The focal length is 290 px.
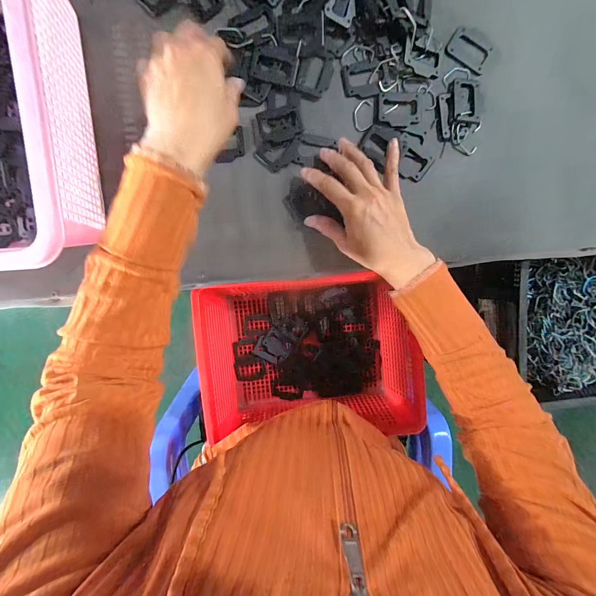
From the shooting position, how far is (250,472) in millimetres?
221

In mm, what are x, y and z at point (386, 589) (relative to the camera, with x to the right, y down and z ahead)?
(48, 158, 158)

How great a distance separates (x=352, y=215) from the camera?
294 millimetres

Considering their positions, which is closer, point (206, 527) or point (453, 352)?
point (206, 527)

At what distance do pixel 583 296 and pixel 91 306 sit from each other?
67.1cm

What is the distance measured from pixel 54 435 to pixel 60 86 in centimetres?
29.7

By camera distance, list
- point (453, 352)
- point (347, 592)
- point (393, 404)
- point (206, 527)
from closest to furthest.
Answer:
point (347, 592), point (206, 527), point (453, 352), point (393, 404)

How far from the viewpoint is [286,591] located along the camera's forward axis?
15.1 centimetres

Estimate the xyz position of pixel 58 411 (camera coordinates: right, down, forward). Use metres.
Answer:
(-0.172, 0.082, 0.209)

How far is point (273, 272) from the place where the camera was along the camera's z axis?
362 mm

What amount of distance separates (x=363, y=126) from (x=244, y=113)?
0.138 meters

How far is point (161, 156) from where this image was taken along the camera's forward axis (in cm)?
21.3

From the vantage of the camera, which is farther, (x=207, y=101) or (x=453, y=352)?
(x=453, y=352)

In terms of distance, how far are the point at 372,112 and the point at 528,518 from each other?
0.405m

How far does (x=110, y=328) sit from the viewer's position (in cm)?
22.9

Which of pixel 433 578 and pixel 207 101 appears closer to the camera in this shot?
pixel 433 578

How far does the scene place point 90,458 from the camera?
0.189 metres

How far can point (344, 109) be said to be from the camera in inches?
13.33

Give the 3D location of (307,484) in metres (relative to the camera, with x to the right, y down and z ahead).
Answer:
(0.007, 0.139, 0.216)

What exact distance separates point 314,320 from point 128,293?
1.016 ft

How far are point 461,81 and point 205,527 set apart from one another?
490 millimetres

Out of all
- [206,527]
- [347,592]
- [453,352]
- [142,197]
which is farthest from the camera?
[453,352]

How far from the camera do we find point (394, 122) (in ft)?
1.110
